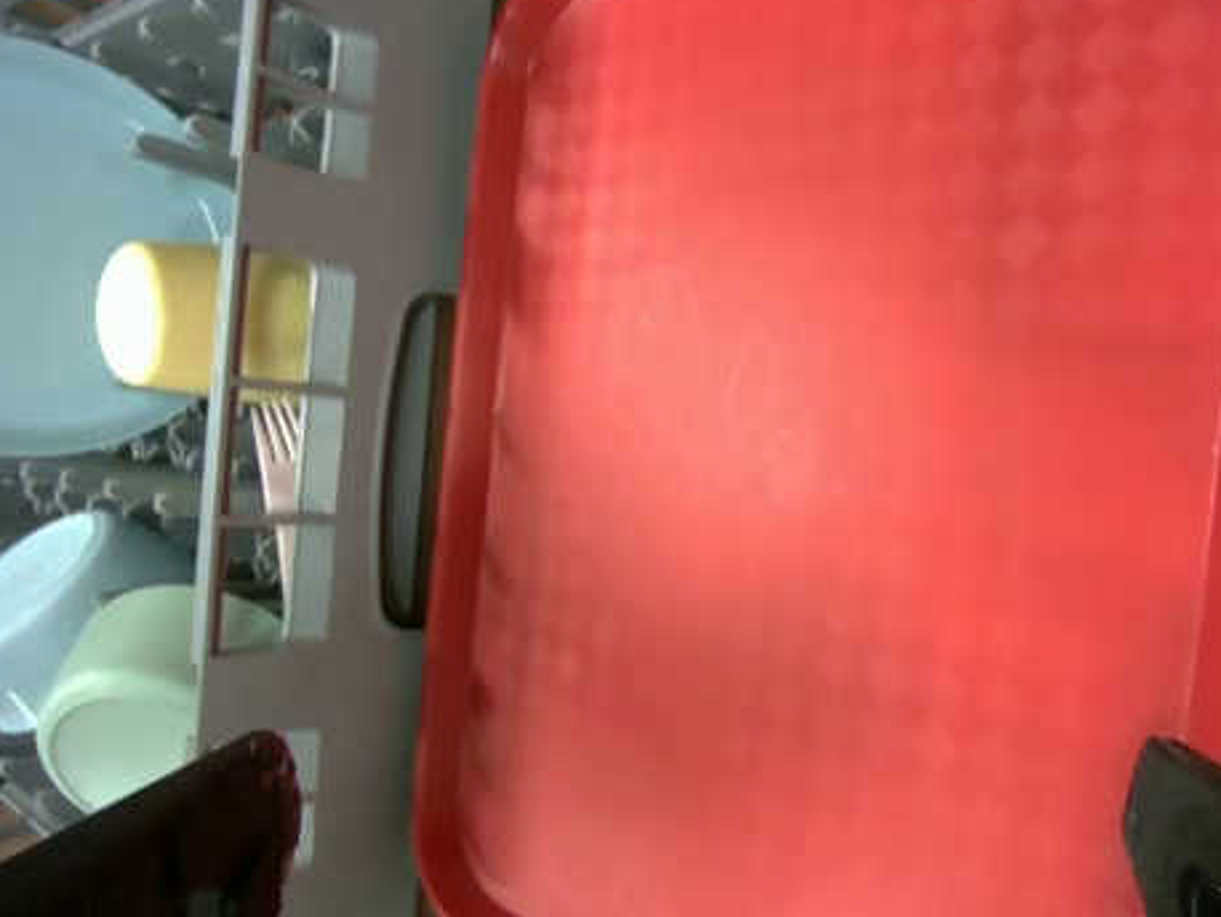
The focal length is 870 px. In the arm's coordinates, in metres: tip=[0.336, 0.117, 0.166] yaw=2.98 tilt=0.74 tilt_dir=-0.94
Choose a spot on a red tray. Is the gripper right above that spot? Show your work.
Red tray: pixel (830, 630)
Where the gripper would land: (1052, 618)
Error right in the image ~ -0.068 m
Error up in the image ~ -0.009 m
Image right, in the arm's axes = (cos(yaw), sin(yaw)) = (cos(2.98), sin(2.98)) = (-0.987, 0.161)
Image up, in the arm's axes = (-sin(yaw), cos(yaw)) = (-0.161, -0.987)
Move = error right * image right + error up * image up = -0.068 * (-0.987, 0.161) + (-0.009) * (-0.161, -0.987) = (0.069, -0.002) m
New position = tip + move = (0.336, 0.117) + (0.069, -0.002) = (0.405, 0.115) m
Distance to move = sqrt(0.069**2 + (-0.002)**2) = 0.069 m
Lined up (within 0.02 m)? 0.069 >= 0.02, so no
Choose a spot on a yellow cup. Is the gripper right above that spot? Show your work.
Yellow cup: pixel (161, 273)
Where the gripper would land: (1052, 618)
Error right in the image ~ -0.296 m
Error up in the image ~ 0.117 m
Image right, in the arm's axes = (cos(yaw), sin(yaw)) = (cos(2.98), sin(2.98)) = (-0.987, 0.161)
Image up, in the arm's axes = (-sin(yaw), cos(yaw)) = (-0.161, -0.987)
Move = error right * image right + error up * image up = -0.296 * (-0.987, 0.161) + 0.117 * (-0.161, -0.987) = (0.273, -0.163) m
New position = tip + move = (0.336, 0.117) + (0.273, -0.163) = (0.609, -0.046) m
Distance to move = sqrt(0.273**2 + (-0.163)**2) = 0.318 m
Lined up (within 0.02 m)? 0.318 >= 0.02, so no
